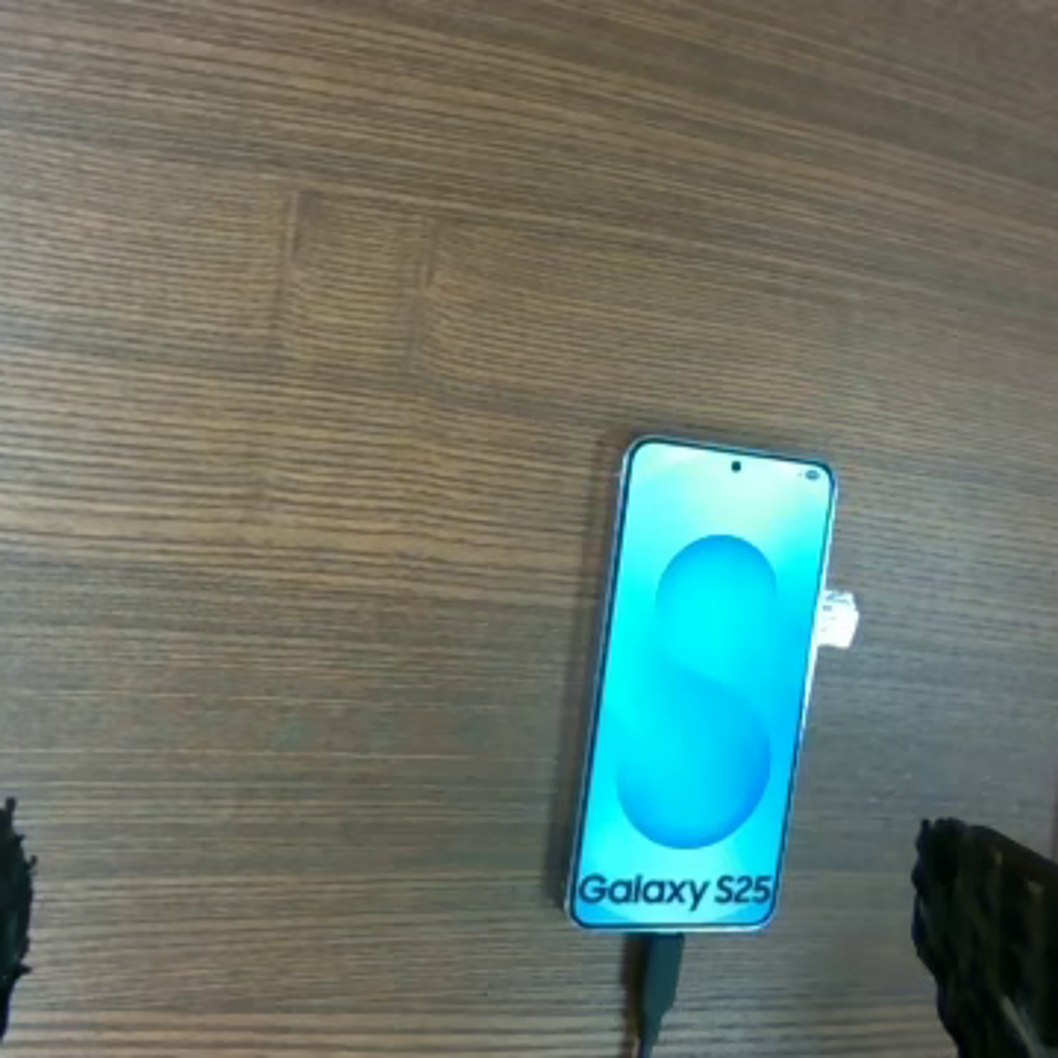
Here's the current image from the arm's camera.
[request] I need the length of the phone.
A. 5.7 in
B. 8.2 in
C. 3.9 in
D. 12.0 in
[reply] A
